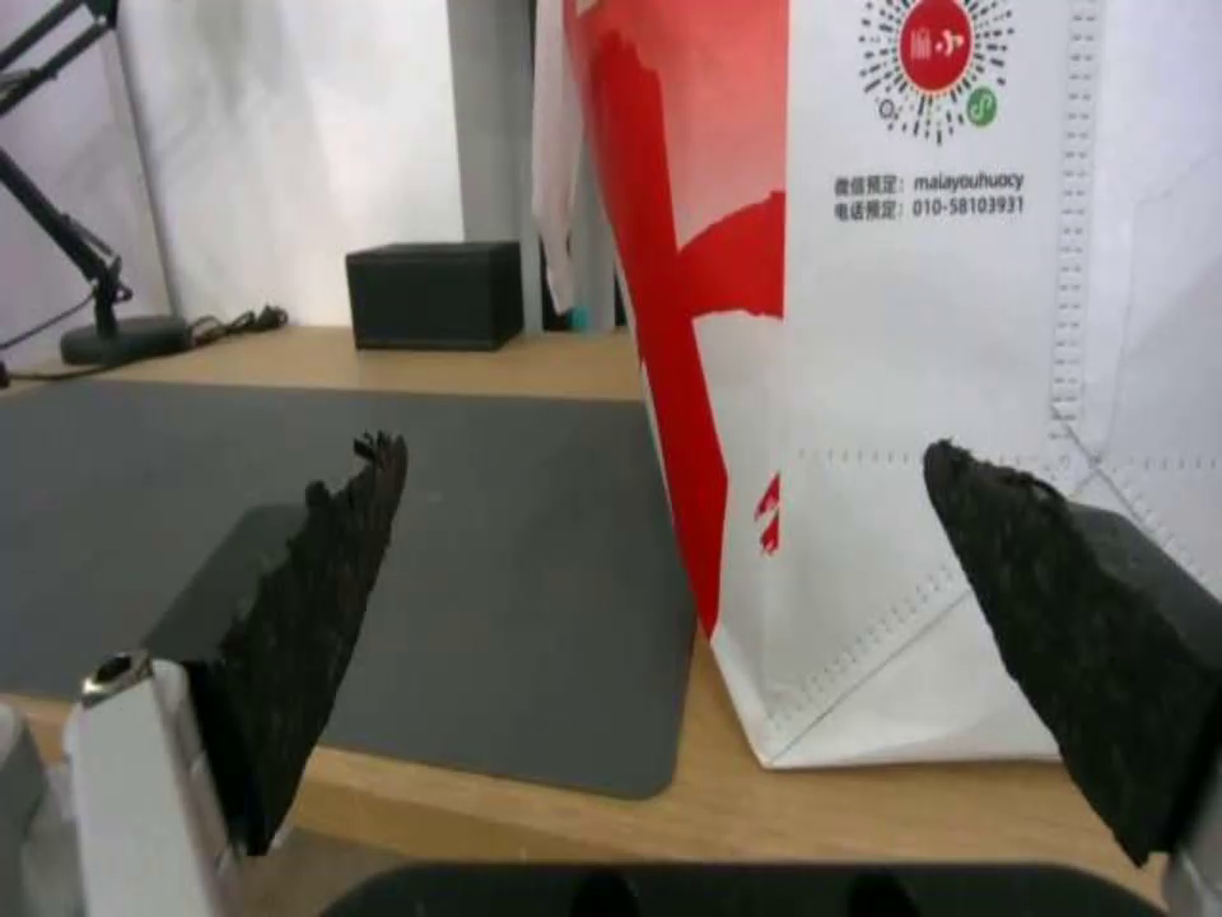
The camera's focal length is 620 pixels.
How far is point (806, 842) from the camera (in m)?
0.24
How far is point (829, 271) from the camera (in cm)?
22.0
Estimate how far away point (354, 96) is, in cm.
88.2
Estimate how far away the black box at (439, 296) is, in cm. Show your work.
Physical size: about 22.3 cm
Edge pixels: (351, 298), (521, 295)
Size in pixels = sqrt((521 - 351)^2 + (298 - 295)^2) = 170 px
Depth = focal length * physical size / size in pixels = 620 * 22.3 / 170 = 81.3 cm
